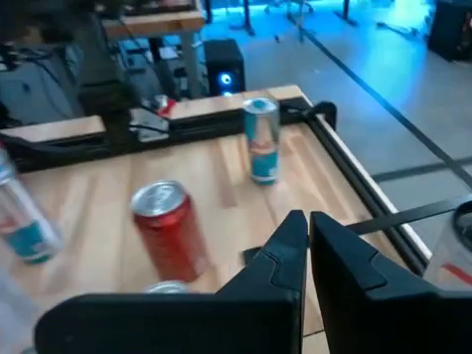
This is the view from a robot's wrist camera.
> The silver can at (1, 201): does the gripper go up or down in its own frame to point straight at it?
It's down in the gripper's frame.
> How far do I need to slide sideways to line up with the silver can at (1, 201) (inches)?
Just about 13.1 in left.
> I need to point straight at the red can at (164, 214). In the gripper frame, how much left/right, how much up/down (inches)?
It's 5.2 in left and 3.8 in down.
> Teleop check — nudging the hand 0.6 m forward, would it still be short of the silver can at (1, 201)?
no
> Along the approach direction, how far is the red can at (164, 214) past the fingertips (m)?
Looks like 0.193 m.
